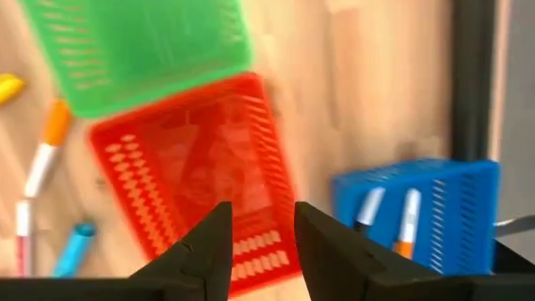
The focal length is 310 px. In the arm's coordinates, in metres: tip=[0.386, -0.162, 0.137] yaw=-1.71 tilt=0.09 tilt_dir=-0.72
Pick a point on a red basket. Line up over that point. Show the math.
Red basket: at (186, 167)
Going straight down, the gripper lands at: (238, 133)
Offset right in the picture: about -0.043 m
Offset up in the picture: about -0.029 m
Picture right, in the arm's axes = (cos(yaw), sin(yaw)) = (cos(-1.71), sin(-1.71)) = (-0.139, -0.990)
Picture up, in the arm's axes = (-sin(yaw), cos(yaw)) = (0.990, -0.139)
Move = offset right * picture right + offset up * picture up = -0.043 * (-0.139, -0.990) + (-0.029) * (0.990, -0.139) = (-0.023, 0.047) m
Goal = tip + move = (0.386, -0.162) + (-0.023, 0.047) = (0.363, -0.115) m
Distance to move = sqrt((-0.023)^2 + 0.047^2) = 0.052 m
Already lined up (within 0.02 m)? 0.052 >= 0.02, so no
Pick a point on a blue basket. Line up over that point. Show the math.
Blue basket: at (460, 205)
Going straight down, the gripper lands at: (238, 133)
Offset right in the picture: about 0.181 m
Offset up in the picture: about -0.057 m
Picture right, in the arm's axes = (cos(yaw), sin(yaw)) = (cos(-1.71), sin(-1.71)) = (-0.139, -0.990)
Picture up, in the arm's axes = (-sin(yaw), cos(yaw)) = (0.990, -0.139)
Move = offset right * picture right + offset up * picture up = 0.181 * (-0.139, -0.990) + (-0.057) * (0.990, -0.139) = (-0.082, -0.171) m
Goal = tip + move = (0.386, -0.162) + (-0.082, -0.171) = (0.304, -0.333) m
Distance to move = sqrt((-0.082)^2 + (-0.171)^2) = 0.190 m
Already lined up (within 0.02 m)? 0.190 >= 0.02, so no
